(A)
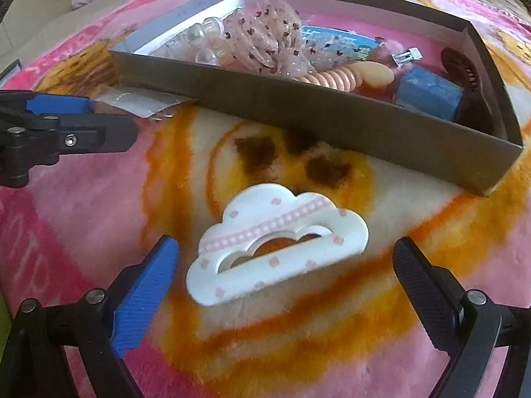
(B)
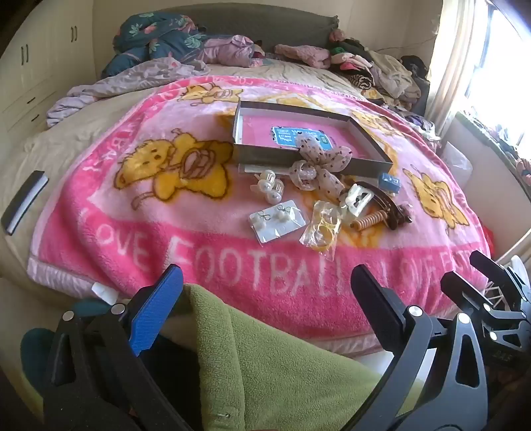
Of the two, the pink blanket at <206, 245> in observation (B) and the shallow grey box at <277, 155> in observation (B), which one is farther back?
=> The shallow grey box.
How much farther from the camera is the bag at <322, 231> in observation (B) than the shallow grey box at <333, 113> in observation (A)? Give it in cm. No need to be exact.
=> 12 centimetres.
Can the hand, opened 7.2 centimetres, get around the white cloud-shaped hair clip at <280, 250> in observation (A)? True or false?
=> True.
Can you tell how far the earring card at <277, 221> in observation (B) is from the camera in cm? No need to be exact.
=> 26 centimetres.
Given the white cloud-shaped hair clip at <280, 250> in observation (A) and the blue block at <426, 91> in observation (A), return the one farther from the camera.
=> The blue block.
